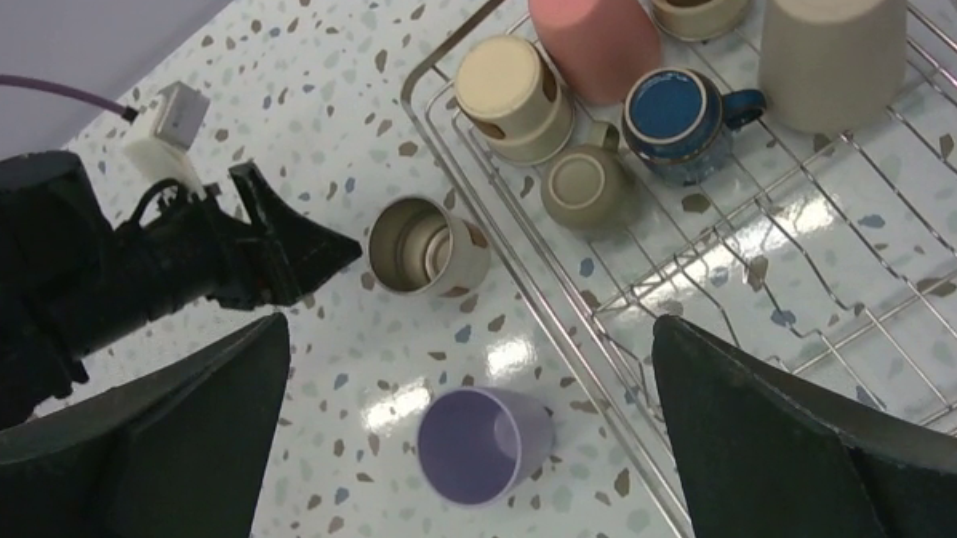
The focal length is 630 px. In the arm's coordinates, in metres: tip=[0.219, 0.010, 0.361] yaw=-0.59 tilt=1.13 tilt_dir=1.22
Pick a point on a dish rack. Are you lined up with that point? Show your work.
Dish rack: at (820, 253)
Spot straight below the gripper: (686, 362)
Error right in the image: about 0.094 m
Error up in the image: about 0.074 m
Image right, in the arm's axes = (cos(yaw), sin(yaw)) = (cos(-0.59), sin(-0.59)) = (0.831, -0.556)
Image up, in the arm's axes = (-sin(yaw), cos(yaw)) = (0.556, 0.831)
Move = error right * image right + error up * image up = 0.094 * (0.831, -0.556) + 0.074 * (0.556, 0.831) = (0.119, 0.009) m
Goal = tip + move = (0.219, 0.010) + (0.119, 0.009) = (0.338, 0.019) m
Length of the move = sqrt(0.119^2 + 0.009^2) = 0.119 m
Lined up (within 0.02 m)? 0.119 >= 0.02, so no
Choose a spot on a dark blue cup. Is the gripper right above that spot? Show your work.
Dark blue cup: at (680, 124)
Spot straight below the gripper: (686, 362)
Error right in the image: about 0.021 m
Error up in the image: about 0.140 m
Image right, in the arm's axes = (cos(yaw), sin(yaw)) = (cos(-0.59), sin(-0.59)) = (0.831, -0.556)
Image up, in the arm's axes = (-sin(yaw), cos(yaw)) = (0.556, 0.831)
Move = error right * image right + error up * image up = 0.021 * (0.831, -0.556) + 0.140 * (0.556, 0.831) = (0.095, 0.105) m
Goal = tip + move = (0.219, 0.010) + (0.095, 0.105) = (0.314, 0.115) m
Length of the move = sqrt(0.095^2 + 0.105^2) = 0.142 m
Lined up (within 0.02 m)? 0.142 >= 0.02, so no
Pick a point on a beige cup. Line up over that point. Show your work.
Beige cup: at (834, 36)
Spot straight below the gripper: (686, 362)
Error right in the image: about 0.103 m
Error up in the image: about 0.159 m
Image right, in the arm's axes = (cos(yaw), sin(yaw)) = (cos(-0.59), sin(-0.59)) = (0.831, -0.556)
Image up, in the arm's axes = (-sin(yaw), cos(yaw)) = (0.556, 0.831)
Move = error right * image right + error up * image up = 0.103 * (0.831, -0.556) + 0.159 * (0.556, 0.831) = (0.174, 0.075) m
Goal = tip + move = (0.219, 0.010) + (0.174, 0.075) = (0.393, 0.085) m
Length of the move = sqrt(0.174^2 + 0.075^2) = 0.189 m
Already lined up (within 0.02 m)? 0.189 >= 0.02, so no
